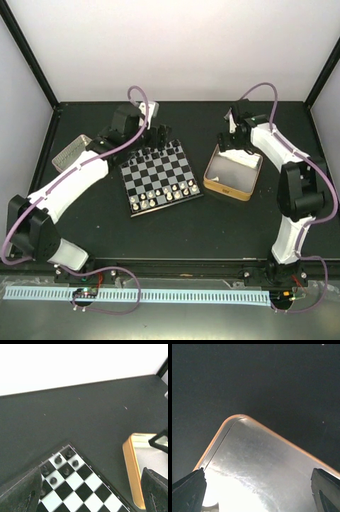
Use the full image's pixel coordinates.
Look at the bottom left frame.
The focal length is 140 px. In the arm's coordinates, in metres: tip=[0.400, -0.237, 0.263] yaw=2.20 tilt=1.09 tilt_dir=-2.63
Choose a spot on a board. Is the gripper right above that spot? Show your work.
Board: at (84, 484)
Where the gripper would land: (67, 510)
Offset right in the picture ≈ 0.031 m
Offset up in the picture ≈ 0.053 m
Picture right, in the arm's axes = (cos(yaw), sin(yaw)) = (cos(2.20), sin(2.20)) = (-0.589, 0.808)
Picture up, in the arm's axes = (-sin(yaw), cos(yaw)) = (-0.808, -0.589)
Move = offset right × picture right + offset up × picture up = 0.031 × (-0.589, 0.808) + 0.053 × (-0.808, -0.589) = (-0.061, -0.006) m
Goal = tip + move = (0.400, -0.237) + (-0.061, -0.006) = (0.339, -0.243) m
Length of the move = √((-0.061)² + (-0.006)²) = 0.061 m
Lined up (within 0.02 m)? 0.061 ≥ 0.02, so no
